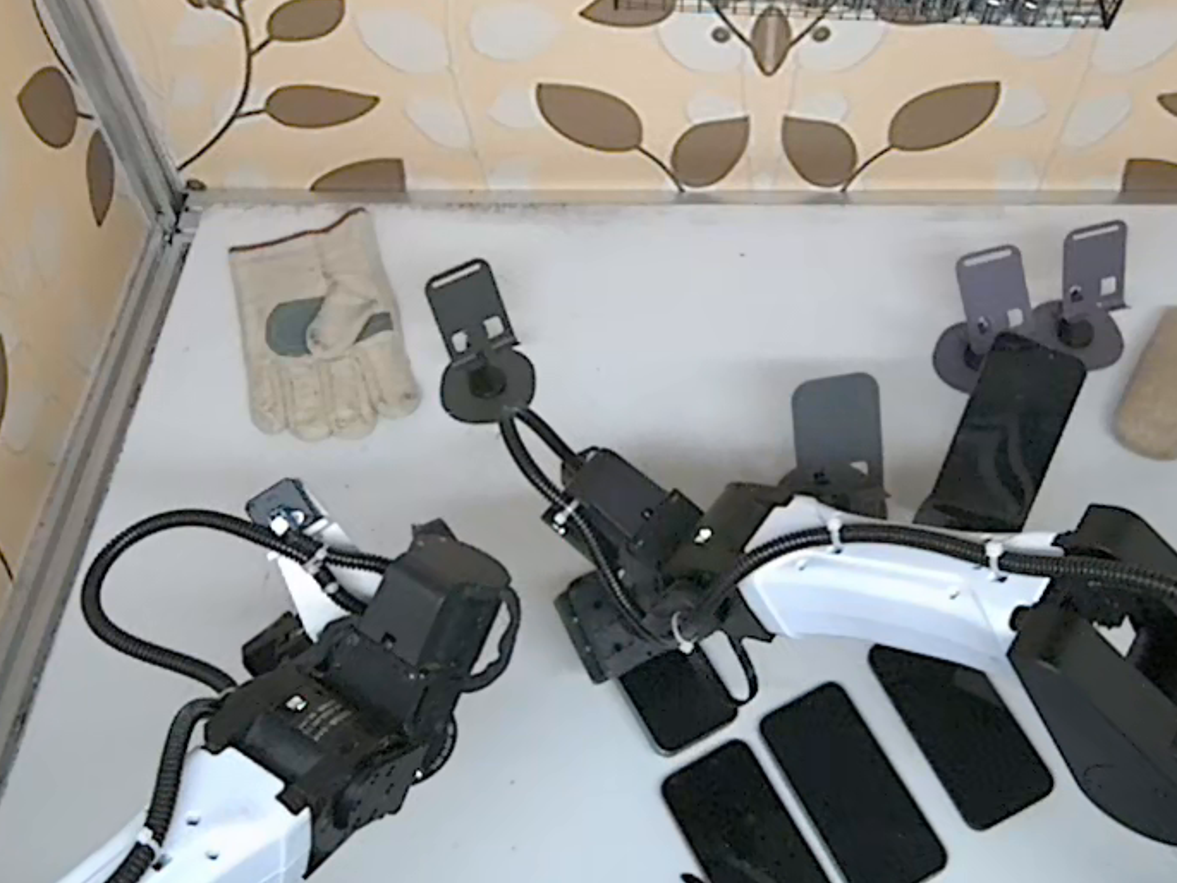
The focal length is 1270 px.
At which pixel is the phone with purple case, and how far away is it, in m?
(729, 815), 0.866 m
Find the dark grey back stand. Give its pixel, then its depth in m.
(488, 377), 1.097 m
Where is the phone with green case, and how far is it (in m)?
(822, 742), 0.889 m
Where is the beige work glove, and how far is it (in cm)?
(317, 311), 112.4 cm
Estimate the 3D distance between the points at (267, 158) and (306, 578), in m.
0.647
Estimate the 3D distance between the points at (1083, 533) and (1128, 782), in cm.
10.5
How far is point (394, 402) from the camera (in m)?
1.064
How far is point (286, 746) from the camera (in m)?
0.577
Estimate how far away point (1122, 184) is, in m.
1.254
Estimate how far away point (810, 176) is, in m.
1.254
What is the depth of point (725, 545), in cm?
69.2
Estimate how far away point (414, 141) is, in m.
1.214
